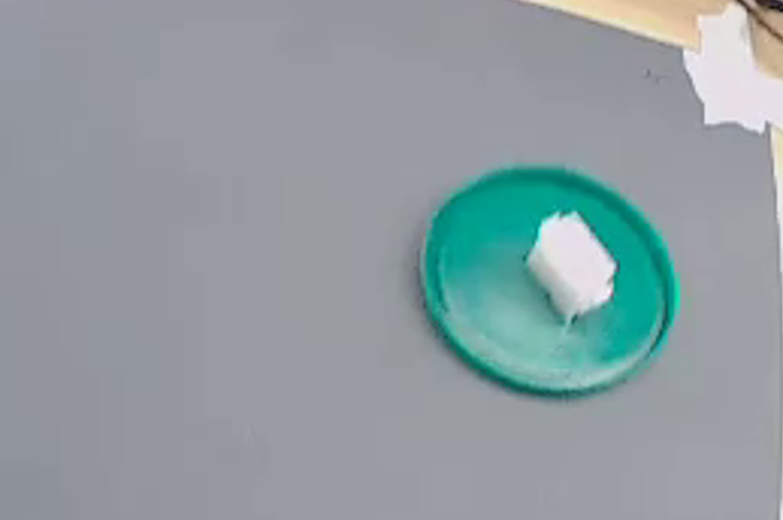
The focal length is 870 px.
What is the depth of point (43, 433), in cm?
22.5
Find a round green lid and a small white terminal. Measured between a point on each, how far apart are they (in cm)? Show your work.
Round green lid: at (494, 318), depth ≈ 27.1 cm
Small white terminal: at (569, 264), depth ≈ 27.1 cm
Offset across the image ≈ 2.9 cm
Depth offset = 27.1 − 27.1 = 0.0 cm
Distance = √(offset across the image² + depth offset²) = √(2.9² + 0.0²) = 2.9 cm
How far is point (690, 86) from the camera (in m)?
0.36
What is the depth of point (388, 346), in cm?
26.4
